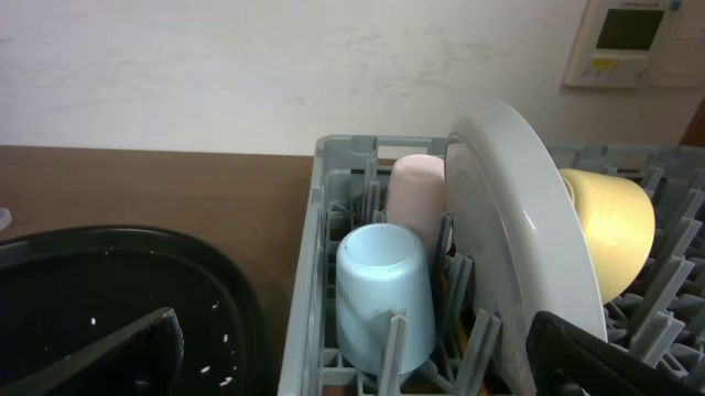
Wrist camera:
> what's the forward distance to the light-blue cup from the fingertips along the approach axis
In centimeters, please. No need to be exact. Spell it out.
ten centimetres
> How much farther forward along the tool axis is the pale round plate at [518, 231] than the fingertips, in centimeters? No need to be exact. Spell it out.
five centimetres
